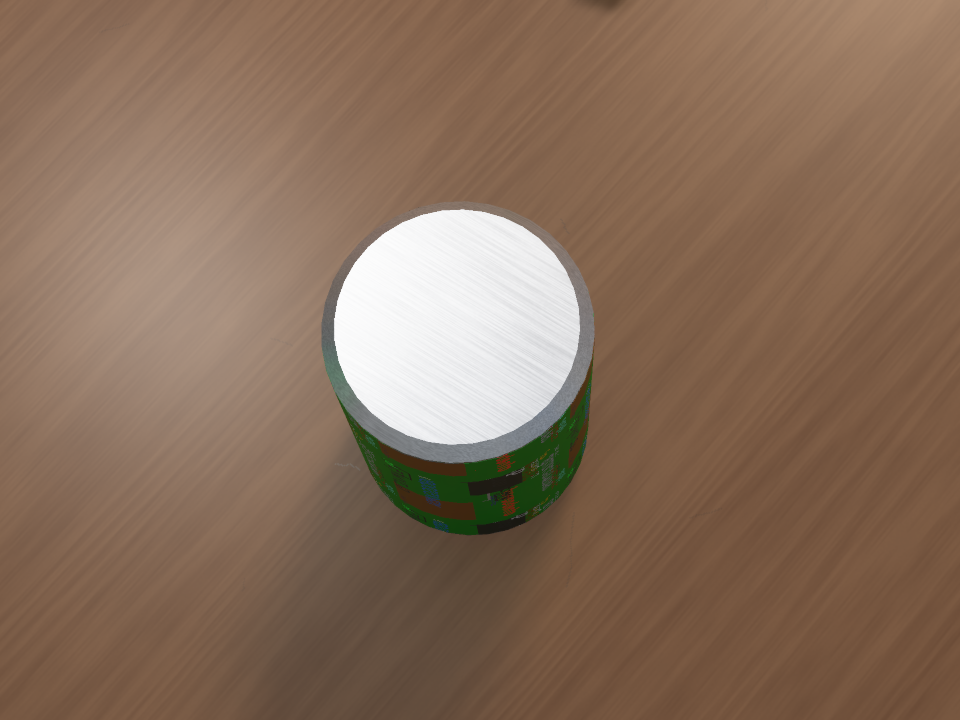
> Determine whether the can is narrower than 17 cm.
Yes.
> Give me the range from the camera to the can. A rough figure will do. Reply in plain English.
It's about 48 cm away.
